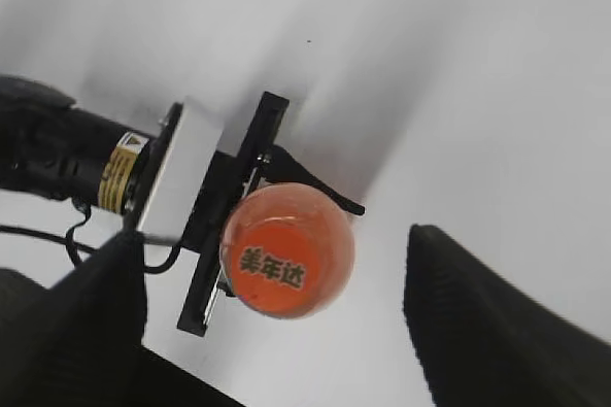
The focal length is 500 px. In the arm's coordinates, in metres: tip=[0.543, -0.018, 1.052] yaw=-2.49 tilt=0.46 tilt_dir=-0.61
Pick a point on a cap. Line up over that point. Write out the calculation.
Cap: at (278, 266)
Going straight down, the gripper lands at: (296, 239)
Offset right in the picture ≈ -0.005 m
Offset up in the picture ≈ -0.009 m
Picture right, in the arm's axes = (cos(yaw), sin(yaw)) = (cos(-2.49), sin(-2.49)) = (-0.795, -0.606)
Picture up, in the arm's axes = (-sin(yaw), cos(yaw)) = (0.606, -0.795)
Move = offset right * picture right + offset up * picture up = -0.005 * (-0.795, -0.606) + (-0.009) * (0.606, -0.795) = (-0.001, 0.010) m
Goal = tip + move = (0.543, -0.018) + (-0.001, 0.010) = (0.542, -0.008) m
Length of the move = sqrt((-0.001)^2 + 0.010^2) = 0.010 m
Lined up before the move (within 0.02 m)? 0.010 < 0.02, so yes
